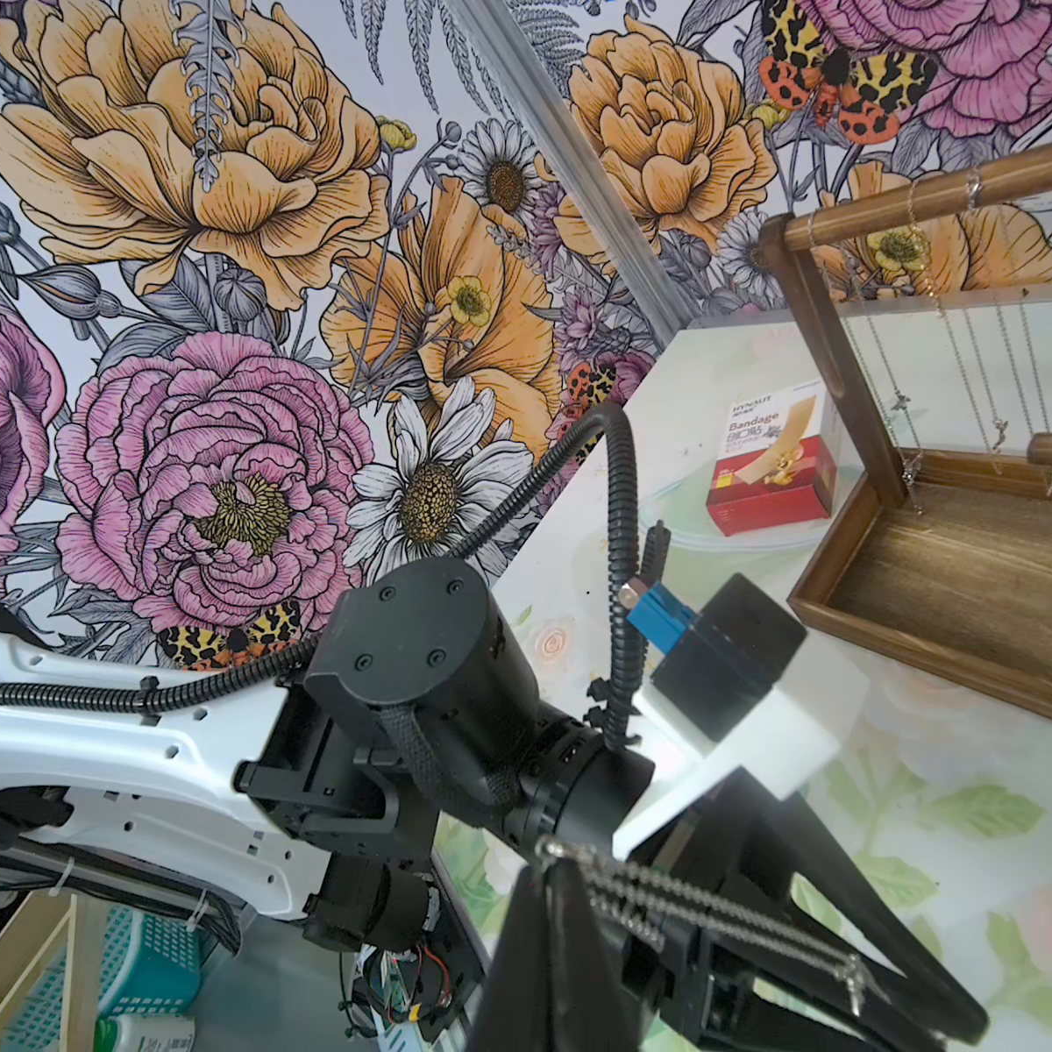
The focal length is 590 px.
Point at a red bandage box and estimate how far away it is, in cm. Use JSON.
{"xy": [775, 469], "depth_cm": 53.6}
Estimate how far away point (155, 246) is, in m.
0.604
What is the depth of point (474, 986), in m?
0.502
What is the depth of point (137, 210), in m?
0.590
